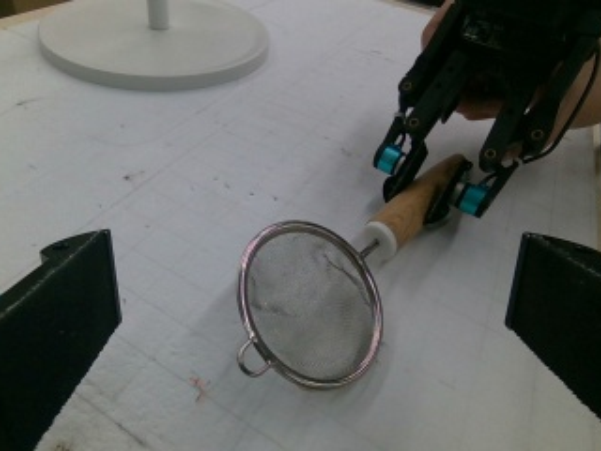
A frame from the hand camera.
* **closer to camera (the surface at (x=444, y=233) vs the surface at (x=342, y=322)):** the surface at (x=342, y=322)
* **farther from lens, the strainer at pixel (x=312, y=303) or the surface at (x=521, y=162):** the surface at (x=521, y=162)
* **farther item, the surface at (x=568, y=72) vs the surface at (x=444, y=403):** the surface at (x=568, y=72)
